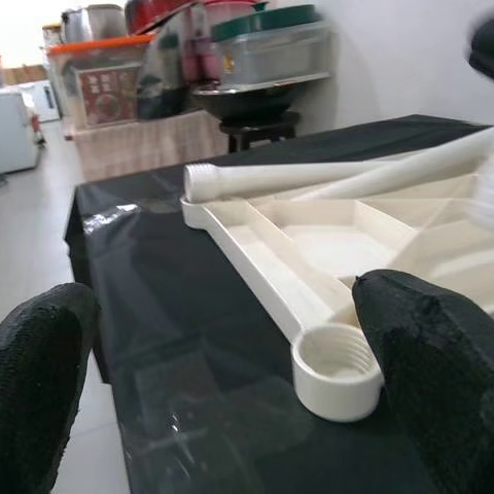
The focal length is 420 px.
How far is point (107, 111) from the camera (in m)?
1.371
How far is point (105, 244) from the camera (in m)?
0.545
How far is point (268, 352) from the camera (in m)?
0.324
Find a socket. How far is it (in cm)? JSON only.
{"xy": [336, 369], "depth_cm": 27.6}
